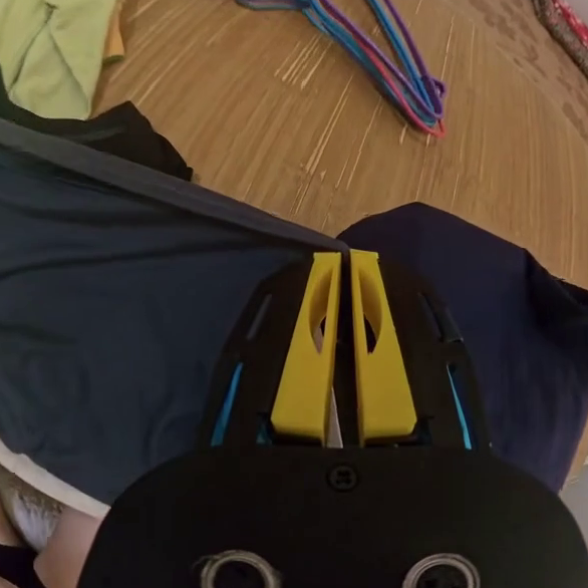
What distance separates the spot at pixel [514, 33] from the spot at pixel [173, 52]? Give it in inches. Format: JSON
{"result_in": 40.5}
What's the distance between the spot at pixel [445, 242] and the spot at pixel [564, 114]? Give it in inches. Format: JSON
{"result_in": 36.5}
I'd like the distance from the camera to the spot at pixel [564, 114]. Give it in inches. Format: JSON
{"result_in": 19.2}
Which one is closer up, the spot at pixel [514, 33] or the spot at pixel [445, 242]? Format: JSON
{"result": "spot at pixel [445, 242]"}
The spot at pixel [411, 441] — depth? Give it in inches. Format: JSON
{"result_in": 2.3}
